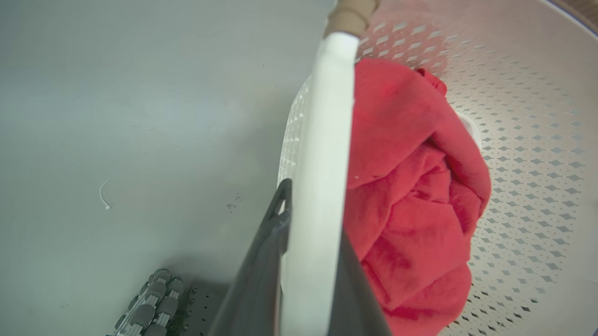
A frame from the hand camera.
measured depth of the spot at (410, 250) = 115 millimeters
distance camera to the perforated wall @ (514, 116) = 206 millimeters
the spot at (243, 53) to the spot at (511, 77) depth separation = 155 millimeters
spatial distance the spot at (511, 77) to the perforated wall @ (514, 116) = 50 millimeters
